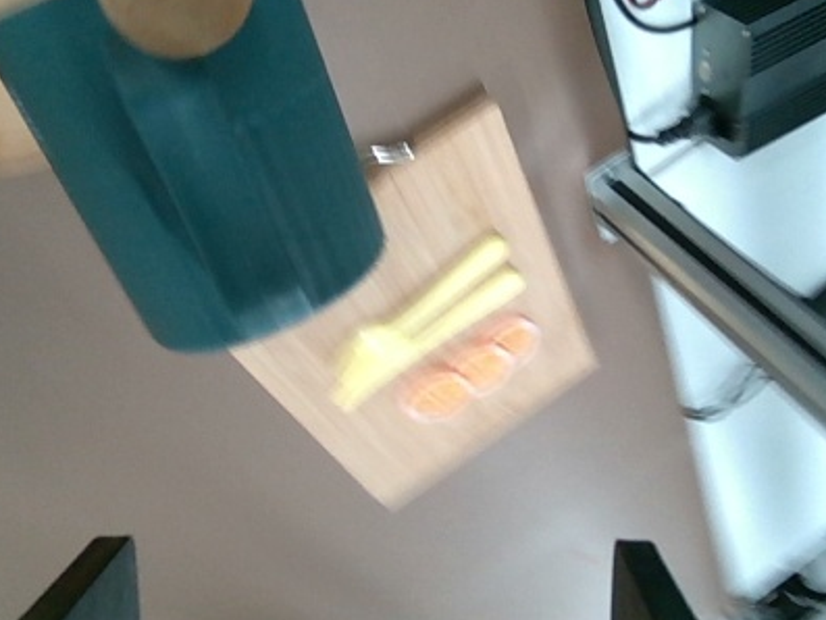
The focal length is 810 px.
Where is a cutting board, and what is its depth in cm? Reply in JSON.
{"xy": [462, 190], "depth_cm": 55.4}
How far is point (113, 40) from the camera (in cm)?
14.5
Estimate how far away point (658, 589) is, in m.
0.13
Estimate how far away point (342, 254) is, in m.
0.18
